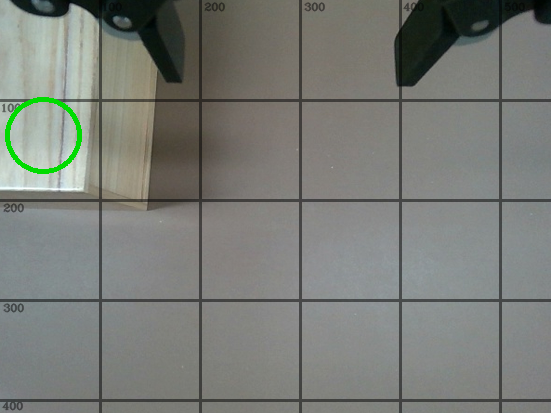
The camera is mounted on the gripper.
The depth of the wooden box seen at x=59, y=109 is 15.5 in.
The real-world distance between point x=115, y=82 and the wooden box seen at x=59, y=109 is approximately 3.6 in.
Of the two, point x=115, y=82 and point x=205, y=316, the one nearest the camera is point x=115, y=82.
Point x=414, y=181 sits 24.3 in from the camera.
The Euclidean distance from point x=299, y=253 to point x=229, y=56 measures 14.5 in.
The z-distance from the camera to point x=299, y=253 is 23.6 in.
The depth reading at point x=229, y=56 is 24.8 in.
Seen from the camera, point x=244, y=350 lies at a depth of 23.0 in.
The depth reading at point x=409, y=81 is 5.5 in.
